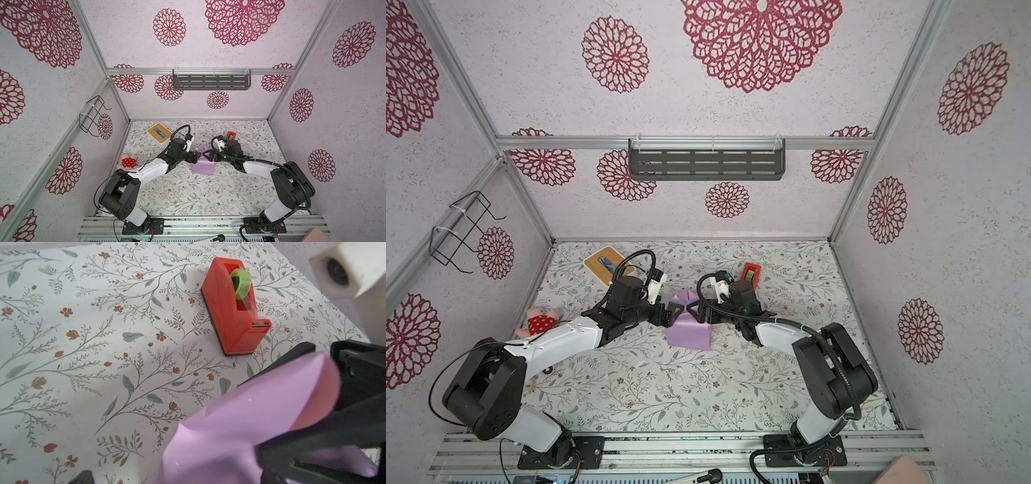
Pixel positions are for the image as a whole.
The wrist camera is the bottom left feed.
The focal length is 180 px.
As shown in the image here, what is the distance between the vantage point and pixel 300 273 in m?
0.563

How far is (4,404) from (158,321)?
21.3 cm

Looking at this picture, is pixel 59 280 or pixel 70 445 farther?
pixel 59 280

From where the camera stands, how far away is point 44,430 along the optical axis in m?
0.181

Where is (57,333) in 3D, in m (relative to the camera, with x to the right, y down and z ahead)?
(-0.182, -0.036, 0.238)

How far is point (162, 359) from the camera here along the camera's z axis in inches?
10.50

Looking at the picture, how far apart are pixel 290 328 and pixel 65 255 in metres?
0.446

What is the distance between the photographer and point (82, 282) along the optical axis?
29.0 cm

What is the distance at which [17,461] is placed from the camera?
16.3 centimetres

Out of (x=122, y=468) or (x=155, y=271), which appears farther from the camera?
(x=155, y=271)

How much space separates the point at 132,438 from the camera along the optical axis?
20.4 cm

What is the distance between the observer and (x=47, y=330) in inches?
9.28

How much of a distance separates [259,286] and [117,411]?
0.419 meters

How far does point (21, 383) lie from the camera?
0.196 m

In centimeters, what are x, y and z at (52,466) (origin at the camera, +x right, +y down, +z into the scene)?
(-14.2, 9.7, 16.9)

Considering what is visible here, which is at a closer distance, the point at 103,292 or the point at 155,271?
the point at 103,292

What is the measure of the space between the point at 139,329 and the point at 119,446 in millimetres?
160
